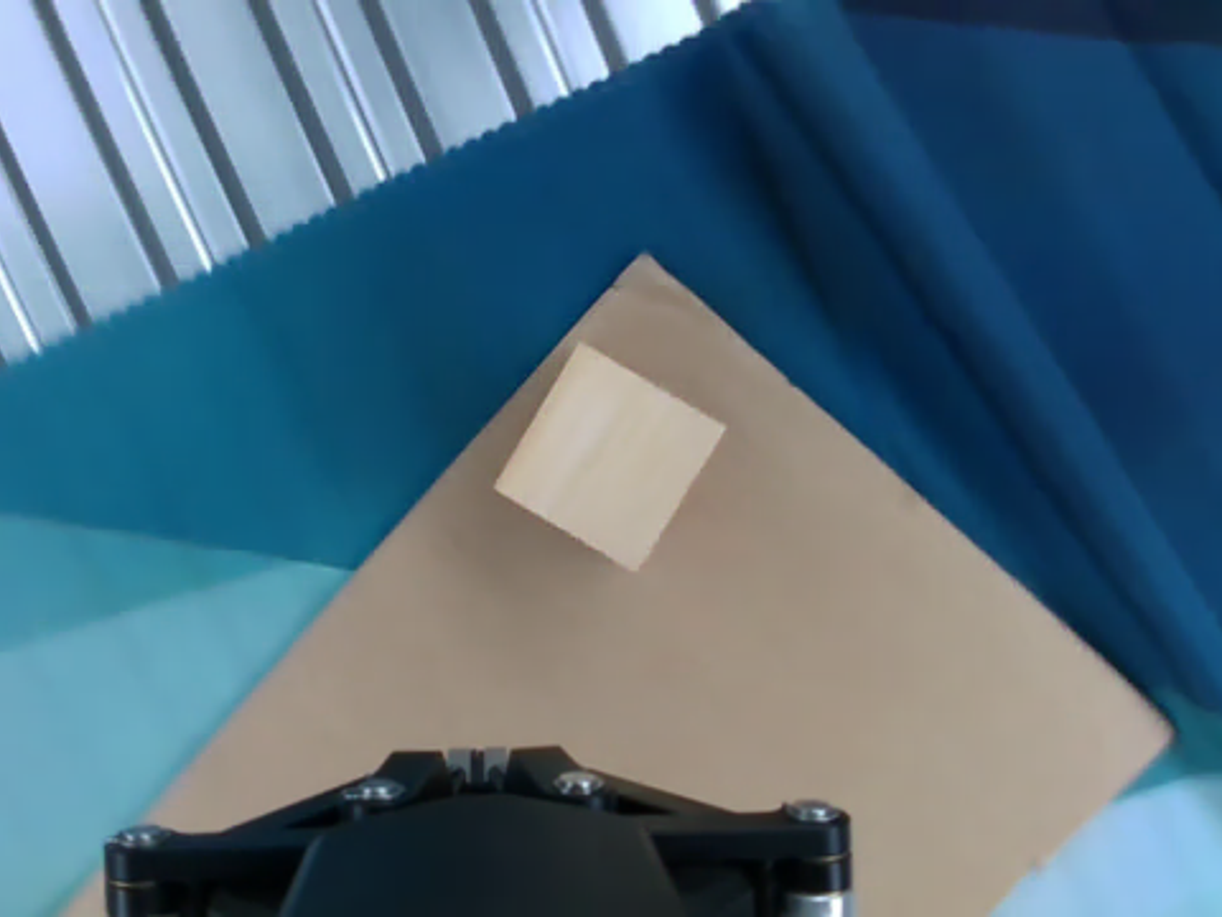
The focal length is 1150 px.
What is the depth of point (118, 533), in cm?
48.1
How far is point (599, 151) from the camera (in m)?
0.456
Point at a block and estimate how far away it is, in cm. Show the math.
Pixel: (614, 449)
Endpoints: (566, 530), (653, 383)
Size in the image = √((653 - 566)² + (530 - 383)²) = 171 px
Real size ≈ 6.0 cm
Depth = focal length × real size / size in the image = 1150 × 6.0 / 171 = 40.4 cm
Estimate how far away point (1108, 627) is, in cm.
45.6
